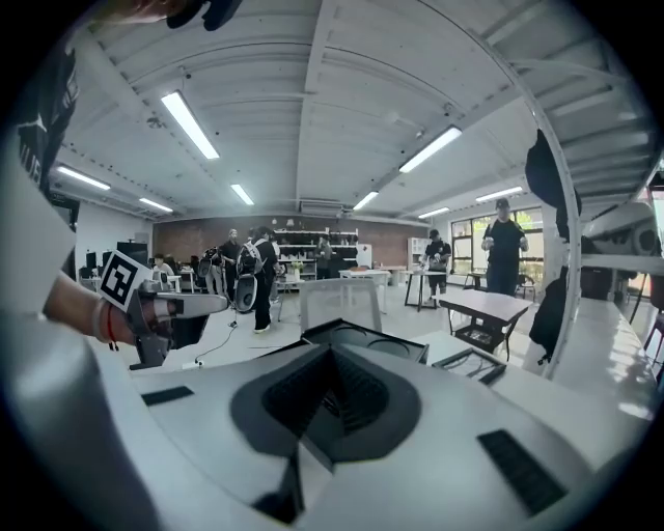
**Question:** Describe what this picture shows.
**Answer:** A fisheye view of a bright workshop-like room with a gripper over a white table in front, a hand with another gripper on the left, and several people standing among tables in the background.

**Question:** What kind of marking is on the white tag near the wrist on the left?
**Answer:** A black and white square fiducial marker

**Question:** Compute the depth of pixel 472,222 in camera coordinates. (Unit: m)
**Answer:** 4.19

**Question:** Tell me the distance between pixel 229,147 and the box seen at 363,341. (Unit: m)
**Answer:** 3.30

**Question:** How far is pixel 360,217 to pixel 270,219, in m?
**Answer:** 2.89

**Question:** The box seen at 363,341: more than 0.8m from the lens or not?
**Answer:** no

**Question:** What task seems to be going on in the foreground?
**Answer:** Handling items with hand-held grippers

